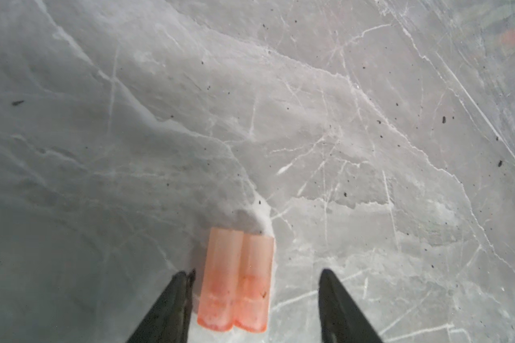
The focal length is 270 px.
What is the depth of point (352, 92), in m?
0.19
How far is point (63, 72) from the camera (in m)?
0.11
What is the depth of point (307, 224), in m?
0.15
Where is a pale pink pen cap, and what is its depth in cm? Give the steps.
Location: (225, 245)
Edges: (203, 277), (237, 282)
Apparent size = √((237 - 203)² + (282 - 277)²) = 34 px
Real size ≈ 1.4 cm
Depth = focal length × real size / apparent size = 270 × 1.4 / 34 = 11.1 cm
